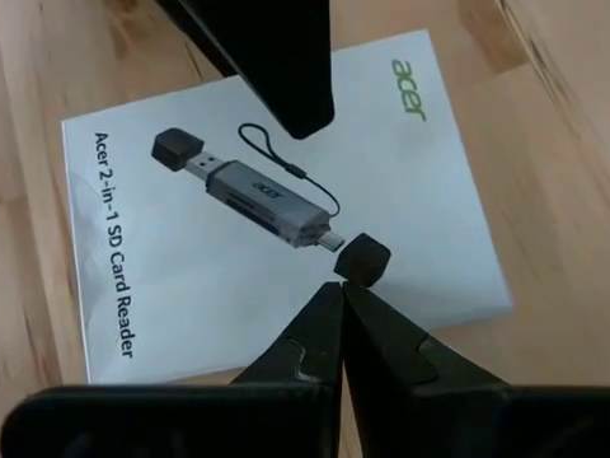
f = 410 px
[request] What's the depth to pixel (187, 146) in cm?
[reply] 11.2 cm
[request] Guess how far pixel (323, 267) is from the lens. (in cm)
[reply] 10.2 cm
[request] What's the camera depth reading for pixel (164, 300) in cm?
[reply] 10.7 cm
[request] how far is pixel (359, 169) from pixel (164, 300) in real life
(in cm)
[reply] 6.1 cm
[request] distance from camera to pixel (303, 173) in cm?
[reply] 10.6 cm
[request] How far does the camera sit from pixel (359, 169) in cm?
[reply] 10.5 cm
